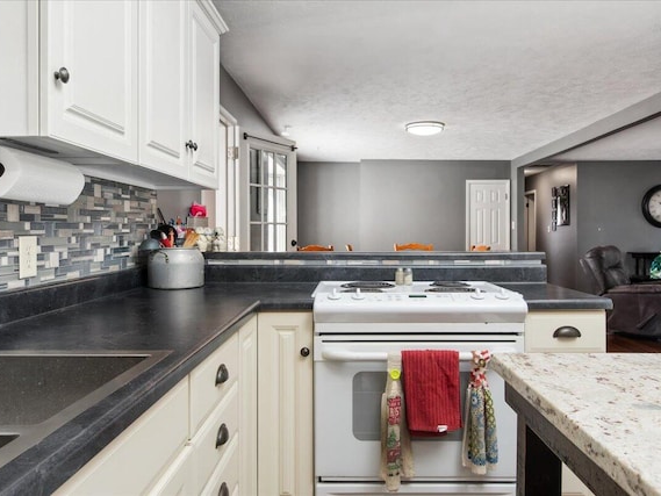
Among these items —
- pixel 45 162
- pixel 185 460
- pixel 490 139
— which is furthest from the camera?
pixel 490 139

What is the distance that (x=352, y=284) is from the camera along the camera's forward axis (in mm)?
2126

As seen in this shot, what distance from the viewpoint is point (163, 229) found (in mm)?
2215

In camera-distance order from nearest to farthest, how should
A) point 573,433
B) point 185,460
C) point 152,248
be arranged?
point 573,433, point 185,460, point 152,248

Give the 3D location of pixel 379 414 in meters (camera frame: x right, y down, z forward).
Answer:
(0.18, 0.63, 1.72)

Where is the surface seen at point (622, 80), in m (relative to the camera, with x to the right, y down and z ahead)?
(2.36, -1.35, 3.67)

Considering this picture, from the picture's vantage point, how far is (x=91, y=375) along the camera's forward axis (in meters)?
0.94

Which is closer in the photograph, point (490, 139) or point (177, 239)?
point (177, 239)

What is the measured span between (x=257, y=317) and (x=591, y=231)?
24.0 feet

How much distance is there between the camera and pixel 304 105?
14.6ft

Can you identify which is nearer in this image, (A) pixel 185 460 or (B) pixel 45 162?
(A) pixel 185 460

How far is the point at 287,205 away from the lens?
4474 millimetres

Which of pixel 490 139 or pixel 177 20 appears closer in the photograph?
pixel 177 20

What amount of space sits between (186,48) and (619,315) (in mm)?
5227

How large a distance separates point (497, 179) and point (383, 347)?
669cm

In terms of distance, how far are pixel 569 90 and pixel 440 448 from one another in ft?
11.5

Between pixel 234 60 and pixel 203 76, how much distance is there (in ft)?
5.04

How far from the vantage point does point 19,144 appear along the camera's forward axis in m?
1.11

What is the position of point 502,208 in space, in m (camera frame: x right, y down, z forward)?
(2.89, -0.66, 7.63)

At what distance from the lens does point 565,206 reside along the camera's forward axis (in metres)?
7.77

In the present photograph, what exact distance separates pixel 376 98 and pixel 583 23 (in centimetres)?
186

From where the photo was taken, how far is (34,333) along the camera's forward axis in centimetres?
115

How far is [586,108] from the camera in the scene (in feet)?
14.8
